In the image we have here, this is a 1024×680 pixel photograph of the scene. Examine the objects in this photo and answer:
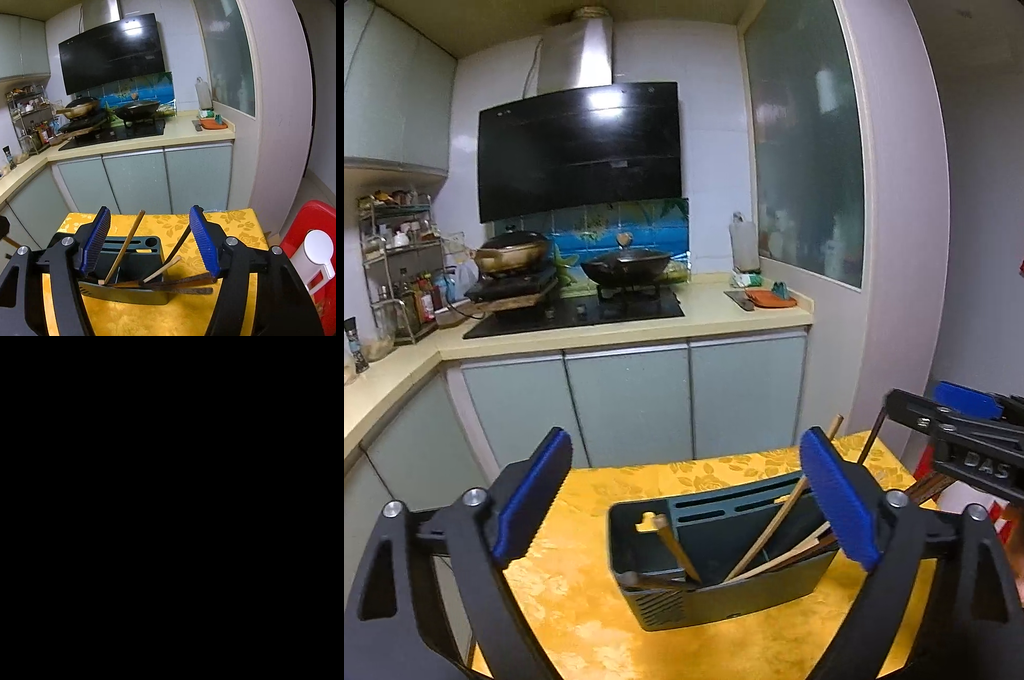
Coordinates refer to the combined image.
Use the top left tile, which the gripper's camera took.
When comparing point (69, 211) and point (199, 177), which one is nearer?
point (199, 177)

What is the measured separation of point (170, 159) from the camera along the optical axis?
89.2 cm

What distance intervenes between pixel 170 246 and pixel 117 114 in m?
0.875

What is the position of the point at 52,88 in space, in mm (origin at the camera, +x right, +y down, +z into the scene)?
(-1085, -778, 1145)

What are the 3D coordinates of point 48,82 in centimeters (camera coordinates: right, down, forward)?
(-113.5, -85.4, 110.8)

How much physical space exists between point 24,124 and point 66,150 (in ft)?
1.613

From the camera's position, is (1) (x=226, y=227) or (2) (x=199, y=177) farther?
(2) (x=199, y=177)

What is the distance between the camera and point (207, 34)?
855 mm

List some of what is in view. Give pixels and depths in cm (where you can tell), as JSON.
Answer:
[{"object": "red plastic stool", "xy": [334, 260]}, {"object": "light wooden chopstick", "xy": [121, 249], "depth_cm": 19.9}]

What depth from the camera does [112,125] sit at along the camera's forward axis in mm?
1306

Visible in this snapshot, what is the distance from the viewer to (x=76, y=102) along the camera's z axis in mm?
943

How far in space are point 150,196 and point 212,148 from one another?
0.478m

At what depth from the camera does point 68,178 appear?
97.1cm

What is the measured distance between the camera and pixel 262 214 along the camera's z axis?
2.379 ft

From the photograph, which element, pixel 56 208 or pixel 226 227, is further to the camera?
pixel 56 208

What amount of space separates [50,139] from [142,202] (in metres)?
0.921

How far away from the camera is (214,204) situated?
104.3 centimetres

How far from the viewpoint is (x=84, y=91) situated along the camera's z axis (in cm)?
119.2
